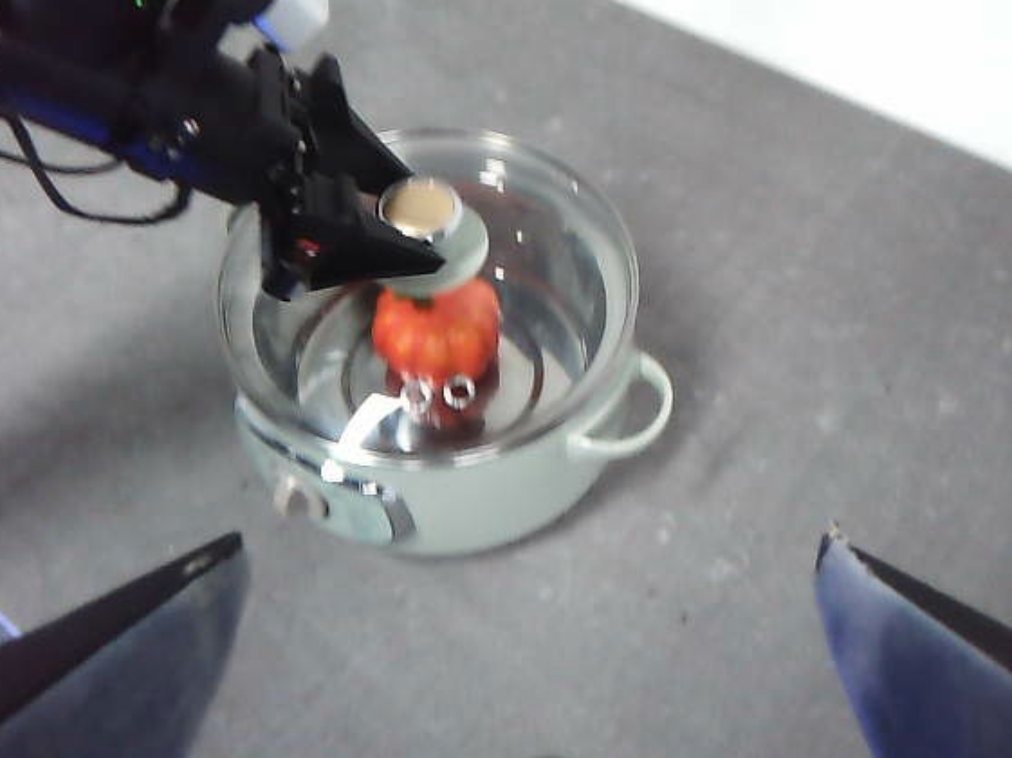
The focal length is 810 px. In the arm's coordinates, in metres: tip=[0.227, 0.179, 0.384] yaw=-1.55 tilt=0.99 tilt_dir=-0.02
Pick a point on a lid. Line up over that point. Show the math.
Lid: pixel (551, 257)
Spot straight below the gripper: below the picture
Offset right in the picture ≈ 0.026 m
Offset up in the picture ≈ 0.329 m
Picture right, in the arm's axes = (cos(yaw), sin(yaw)) = (cos(-1.55), sin(-1.55)) = (0.021, -1.000)
Picture up, in the arm's axes = (-sin(yaw), cos(yaw)) = (1.000, 0.021)
Move = offset right × picture right + offset up × picture up = 0.026 × (0.021, -1.000) + 0.329 × (1.000, 0.021) = (0.330, -0.019) m
Target = tip + move = (0.227, 0.179) + (0.330, -0.019) = (0.557, 0.160) m
Distance to move = √(0.330² + (-0.019)²) = 0.331 m
Already lined up (within 0.02 m)? 0.331 ≥ 0.02, so no
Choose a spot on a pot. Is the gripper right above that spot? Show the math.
Pot: pixel (486, 491)
Spot straight below the gripper: below the picture
Offset right in the picture ≈ -0.010 m
Offset up in the picture ≈ 0.154 m
Picture right, in the arm's axes = (cos(yaw), sin(yaw)) = (cos(-1.55), sin(-1.55)) = (0.021, -1.000)
Picture up, in the arm's axes = (-sin(yaw), cos(yaw)) = (1.000, 0.021)
Move = offset right × picture right + offset up × picture up = -0.010 × (0.021, -1.000) + 0.154 × (1.000, 0.021) = (0.154, 0.013) m
Target = tip + move = (0.227, 0.179) + (0.154, 0.013) = (0.381, 0.192) m
Distance to move = √(0.154² + 0.013²) = 0.155 m
Lined up (within 0.02 m)? 0.155 ≥ 0.02, so no
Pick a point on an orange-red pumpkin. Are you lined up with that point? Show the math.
Orange-red pumpkin: pixel (437, 332)
Spot straight below the gripper: below the picture
Offset right in the picture ≈ -0.043 m
Offset up in the picture ≈ 0.256 m
Picture right, in the arm's axes = (cos(yaw), sin(yaw)) = (cos(-1.55), sin(-1.55)) = (0.021, -1.000)
Picture up, in the arm's axes = (-sin(yaw), cos(yaw)) = (1.000, 0.021)
Move = offset right × picture right + offset up × picture up = -0.043 × (0.021, -1.000) + 0.256 × (1.000, 0.021) = (0.255, 0.048) m
Target = tip + move = (0.227, 0.179) + (0.255, 0.048) = (0.482, 0.227) m
Distance to move = √(0.255² + 0.048²) = 0.259 m
Lined up (within 0.02 m)? 0.259 ≥ 0.02, so no
